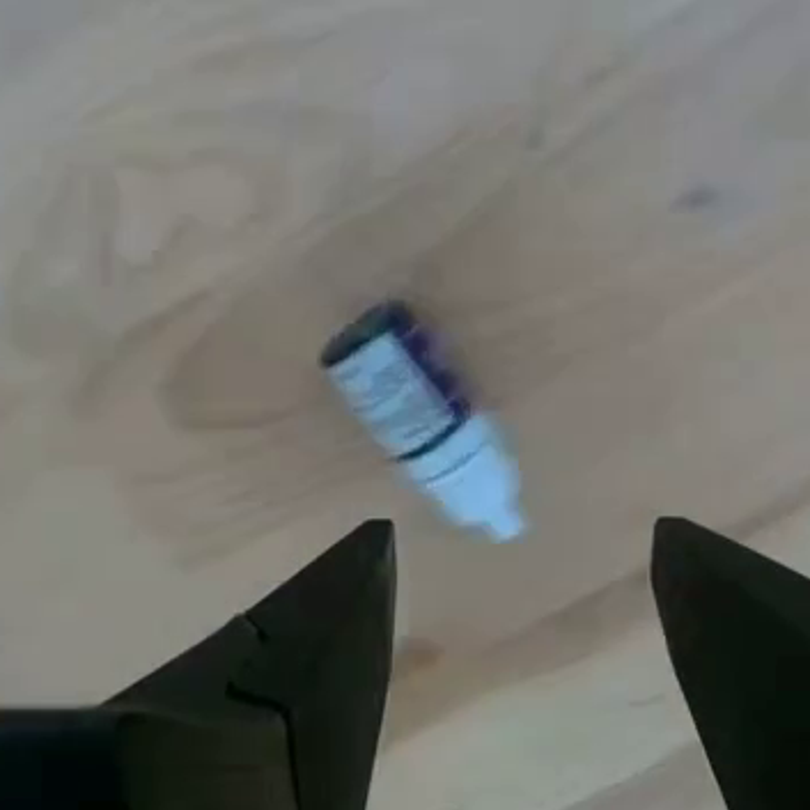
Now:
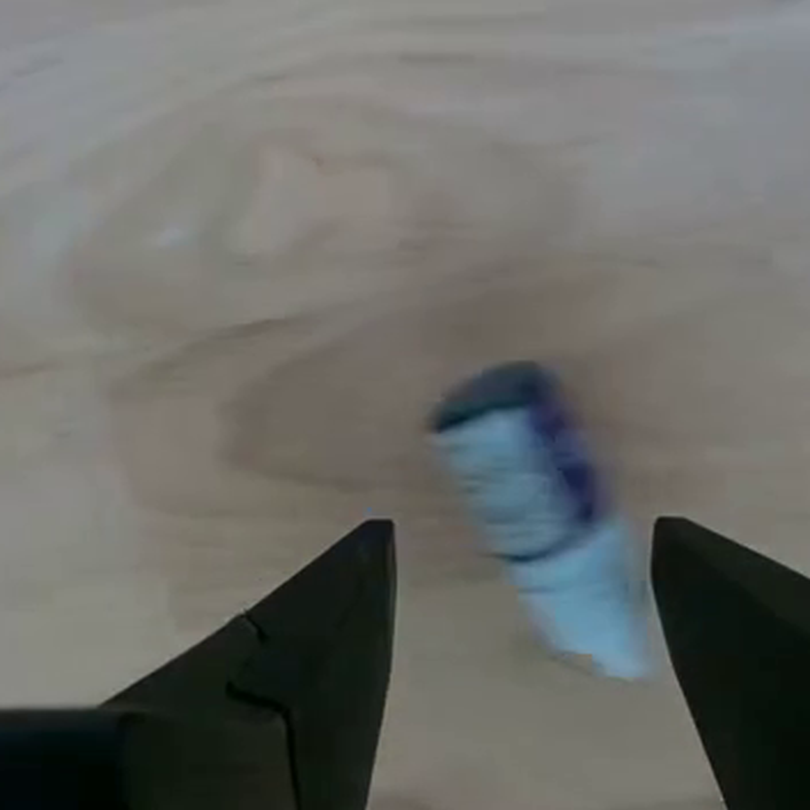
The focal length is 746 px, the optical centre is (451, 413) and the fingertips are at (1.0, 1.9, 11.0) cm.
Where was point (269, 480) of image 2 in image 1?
[213, 435]
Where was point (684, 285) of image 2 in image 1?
[483, 176]
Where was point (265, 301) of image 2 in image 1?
[161, 295]
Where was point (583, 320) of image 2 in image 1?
[414, 230]
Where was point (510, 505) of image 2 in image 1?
[396, 413]
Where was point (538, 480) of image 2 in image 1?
[414, 389]
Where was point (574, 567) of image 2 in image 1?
[453, 451]
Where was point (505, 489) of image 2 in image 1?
[391, 401]
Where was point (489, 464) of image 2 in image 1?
[375, 383]
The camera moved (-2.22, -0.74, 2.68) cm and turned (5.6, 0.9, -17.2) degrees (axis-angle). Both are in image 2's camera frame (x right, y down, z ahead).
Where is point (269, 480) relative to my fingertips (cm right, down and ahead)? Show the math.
Match in image 1: (213, 435)
Lens distortion: small
With the camera's turn undone = (213, 435) rotated by (-5.6, -0.9, 17.2) degrees = (193, 434)
Disparity in x = 193 - 269 = -76 px
Pixels from centre = 193 - 451 = -258 px
Depth = (focal length · move right - pixels from centre · move ahead) / disparity = (746 · (-2.22) - (-258) · 2.68) / (-76) = (-1656.12 - (-691.44)) / (-76) = -964.68 / (-76) = 12.7 cm
Right of the camera = (x - centre x) · depth / focal length = (269 - 451) · 12.7 / 746 = -3.1 cm
Down from the camera = (y - centre y) · depth / focal length = (480 - 413) · 12.7 / 746 = 1.1 cm
From the fingertips = (right, down, depth) - fingertips = (-3.1, 1.1, 12.7) - (1.0, 1.9, 11.0) = (-4.1, -0.8, 1.7) cm
Between the fingers? no
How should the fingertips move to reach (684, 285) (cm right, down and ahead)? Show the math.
Match in image 1: (483, 176)
Lens distortion: small
With the camera's turn undone = (483, 176) rotated by (-5.6, -0.9, 17.2) degrees = (527, 271)
Disparity in x = 527 - 684 = -157 px
Pixels from centre = 527 - 451 = 76 px
Depth = (focal length · move right - pixels from centre · move ahead) / disparity = (746 · (-2.22) - 76 · 2.68) / (-157) = (-1656.12 - 203.68) / (-157) = -1859.8 / (-157) = 11.8 cm
Right of the camera = (x - centre x) · depth / focal length = (684 - 451) · 11.8 / 746 = 3.7 cm
Down from the camera = (y - centre y) · depth / focal length = (285 - 413) · 11.8 / 746 = -2.0 cm
From the fingertips = (right, down, depth) - fingertips = (3.7, -2.0, 11.8) - (1.0, 1.9, 11.0) = (2.7, -3.9, 0.8) cm
Between the fingers? no
